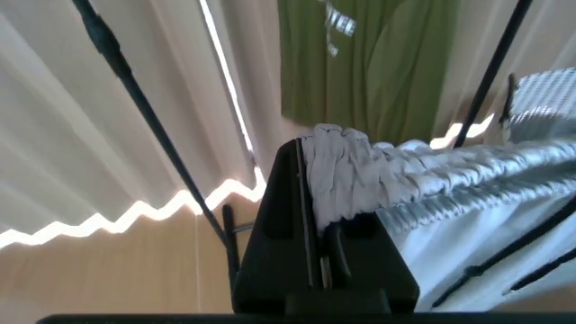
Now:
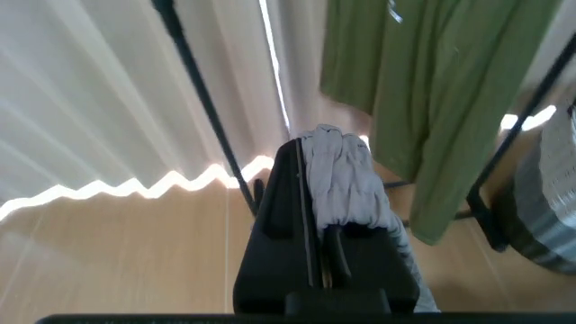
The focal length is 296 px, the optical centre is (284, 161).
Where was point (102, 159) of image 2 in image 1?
[60, 198]
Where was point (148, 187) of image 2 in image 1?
[113, 221]
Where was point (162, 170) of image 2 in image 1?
[127, 202]
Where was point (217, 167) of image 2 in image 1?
[185, 193]
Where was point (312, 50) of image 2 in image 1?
[268, 77]
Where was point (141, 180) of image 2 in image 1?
[105, 214]
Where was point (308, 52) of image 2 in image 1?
[264, 79]
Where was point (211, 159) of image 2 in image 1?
[177, 186]
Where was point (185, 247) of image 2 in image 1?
[156, 281]
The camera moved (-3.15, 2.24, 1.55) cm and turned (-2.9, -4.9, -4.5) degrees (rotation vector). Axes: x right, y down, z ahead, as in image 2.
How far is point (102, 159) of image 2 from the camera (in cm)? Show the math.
In image 1: (60, 198)
Lens distortion: small
With the camera's turn undone = (60, 198) rotated by (2.9, 4.9, 4.5) degrees = (97, 166)
Parallax in y = 166 − 159 = 7 px, too small to triangulate
Depth by eye ≈ 103.9 cm
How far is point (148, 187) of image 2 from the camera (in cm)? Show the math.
In image 1: (113, 221)
Lens distortion: small
With the camera's turn undone = (113, 221) rotated by (2.9, 4.9, 4.5) degrees = (143, 191)
Parallax in x = 143 − 148 = -5 px, too small to triangulate
Depth by eye ≈ 120.3 cm
